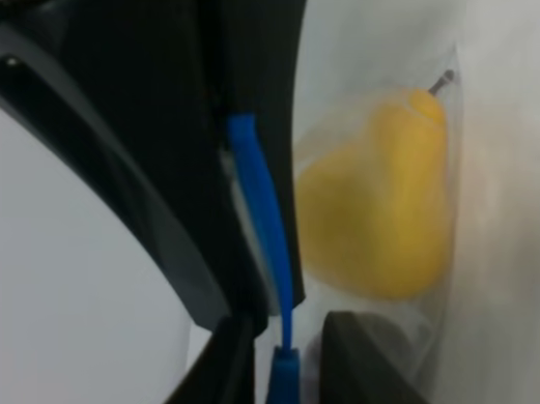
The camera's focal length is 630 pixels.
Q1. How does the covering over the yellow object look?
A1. Cloudy and see-through

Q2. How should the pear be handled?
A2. Grip it gently around its wide part, without squeezing hard or pulling on the stem.

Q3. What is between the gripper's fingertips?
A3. A small blue piece

Q4. How far into the scene is point x=134, y=18, counting from the camera? Measure in mm. A rough figure will do.
A4. 88 millimetres.

Q5. The yellow pear @ x=381, y=212 is how far from the camera? Measure in mm. A rough figure will do.
A5. 216 millimetres.

Q6. Estimate how far from the lens the spot @ x=283, y=377 is. Measure in mm. A rough figure will do.
A6. 118 millimetres.

